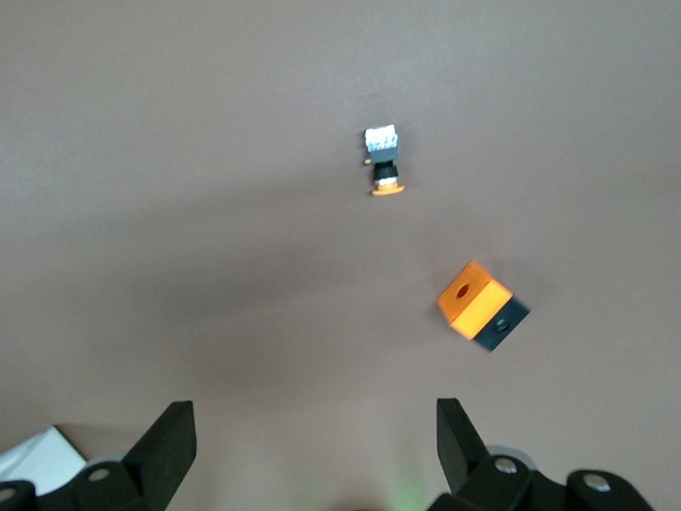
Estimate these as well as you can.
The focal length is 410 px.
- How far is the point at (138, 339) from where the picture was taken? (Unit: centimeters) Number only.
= 56.6
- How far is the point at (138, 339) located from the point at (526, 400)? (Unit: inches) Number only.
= 22.3
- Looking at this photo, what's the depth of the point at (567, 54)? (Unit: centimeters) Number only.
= 46.7
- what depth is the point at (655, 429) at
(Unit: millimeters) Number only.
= 627
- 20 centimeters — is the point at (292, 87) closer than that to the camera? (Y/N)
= N
